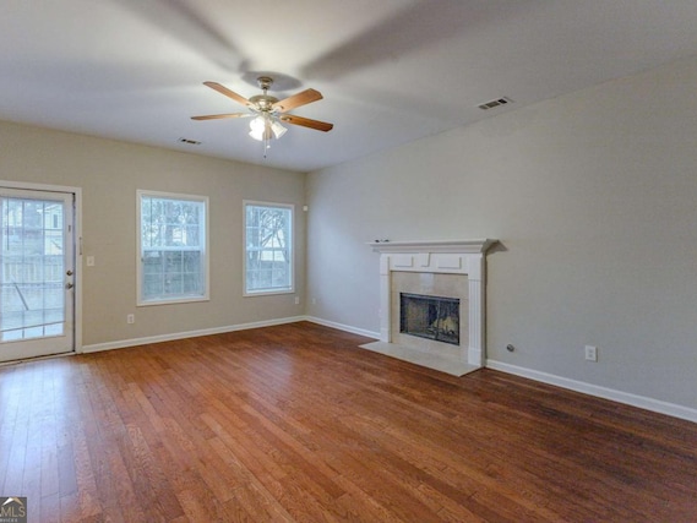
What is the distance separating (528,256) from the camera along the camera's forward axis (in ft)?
11.7

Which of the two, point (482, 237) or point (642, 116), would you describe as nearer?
point (642, 116)

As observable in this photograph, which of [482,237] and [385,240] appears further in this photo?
[385,240]

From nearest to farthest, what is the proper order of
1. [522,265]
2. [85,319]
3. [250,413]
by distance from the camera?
[250,413]
[522,265]
[85,319]

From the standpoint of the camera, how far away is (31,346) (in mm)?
4036

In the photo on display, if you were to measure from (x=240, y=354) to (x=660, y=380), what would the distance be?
405 cm

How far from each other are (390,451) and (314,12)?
9.03 feet

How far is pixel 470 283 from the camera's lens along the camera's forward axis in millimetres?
3947

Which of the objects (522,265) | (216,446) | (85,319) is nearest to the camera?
(216,446)

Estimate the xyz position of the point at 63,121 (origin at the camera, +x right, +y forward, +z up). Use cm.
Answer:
(-316, 384, 154)

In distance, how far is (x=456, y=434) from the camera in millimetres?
2448

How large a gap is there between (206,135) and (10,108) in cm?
185

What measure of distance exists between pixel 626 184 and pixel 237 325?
5157 millimetres

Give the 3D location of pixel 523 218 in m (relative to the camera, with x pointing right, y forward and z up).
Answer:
(1.76, 3.60, 0.43)

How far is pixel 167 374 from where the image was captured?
3584 millimetres

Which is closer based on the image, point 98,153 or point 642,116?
point 642,116

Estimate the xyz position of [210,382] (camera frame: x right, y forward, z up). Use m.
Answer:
(-1.33, 3.36, -1.17)

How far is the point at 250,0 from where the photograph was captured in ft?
6.69

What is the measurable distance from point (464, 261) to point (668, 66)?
88.3 inches

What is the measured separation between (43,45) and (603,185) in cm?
444

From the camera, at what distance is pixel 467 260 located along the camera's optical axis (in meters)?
3.98

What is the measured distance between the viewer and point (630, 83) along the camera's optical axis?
2915 mm

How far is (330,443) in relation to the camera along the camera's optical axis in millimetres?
2308
